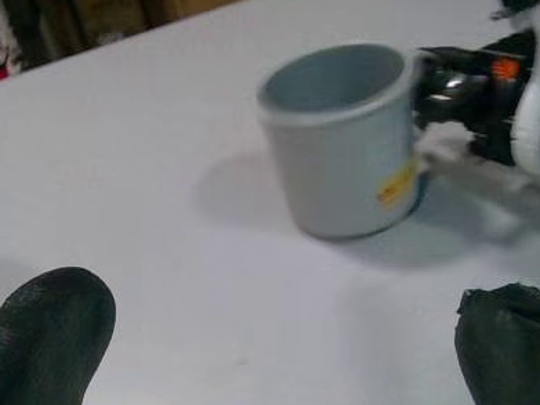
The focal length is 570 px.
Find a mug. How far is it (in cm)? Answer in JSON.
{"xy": [343, 136], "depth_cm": 25.8}
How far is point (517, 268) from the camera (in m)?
0.268
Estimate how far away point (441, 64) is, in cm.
27.3
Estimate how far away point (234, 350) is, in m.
0.262
